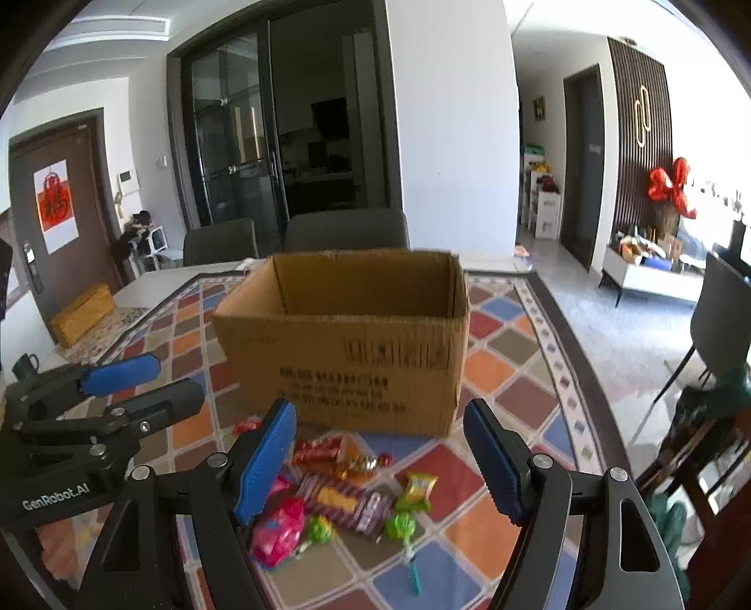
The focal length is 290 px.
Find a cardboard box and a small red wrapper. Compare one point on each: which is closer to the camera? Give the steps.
Cardboard box: pixel (358, 337), depth ~ 21.5 cm
Small red wrapper: pixel (324, 450), depth ~ 26.4 cm
Depths: 21.5 < 26.4
Answer: cardboard box
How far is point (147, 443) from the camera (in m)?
0.275
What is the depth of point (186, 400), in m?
0.110
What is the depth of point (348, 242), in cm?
79.3
